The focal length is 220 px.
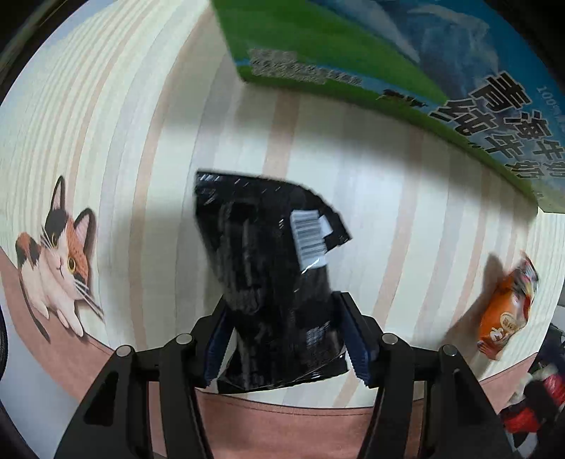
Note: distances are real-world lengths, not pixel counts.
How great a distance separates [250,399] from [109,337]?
0.436ft

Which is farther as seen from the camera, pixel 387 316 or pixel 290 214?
pixel 387 316

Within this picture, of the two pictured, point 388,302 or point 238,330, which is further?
point 388,302

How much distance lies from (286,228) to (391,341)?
59 millimetres

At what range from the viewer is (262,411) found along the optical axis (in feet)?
0.448

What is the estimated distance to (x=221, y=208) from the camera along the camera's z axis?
8.3cm

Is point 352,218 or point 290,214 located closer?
point 290,214

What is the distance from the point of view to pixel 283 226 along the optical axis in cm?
8.5

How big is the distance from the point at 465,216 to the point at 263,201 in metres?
0.142

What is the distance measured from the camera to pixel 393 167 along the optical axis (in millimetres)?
113

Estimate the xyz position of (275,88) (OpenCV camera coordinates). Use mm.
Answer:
(-5, -88, 105)

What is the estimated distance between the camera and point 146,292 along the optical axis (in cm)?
12.5

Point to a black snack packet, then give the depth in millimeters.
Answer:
[272,268], 85 millimeters

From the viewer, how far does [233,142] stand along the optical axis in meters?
0.112

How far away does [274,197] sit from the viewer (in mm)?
86

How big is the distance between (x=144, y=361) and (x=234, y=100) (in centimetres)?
13.8

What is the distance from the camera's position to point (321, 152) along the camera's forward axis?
0.369 feet

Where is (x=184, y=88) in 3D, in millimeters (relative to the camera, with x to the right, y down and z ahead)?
(-65, -98, 106)
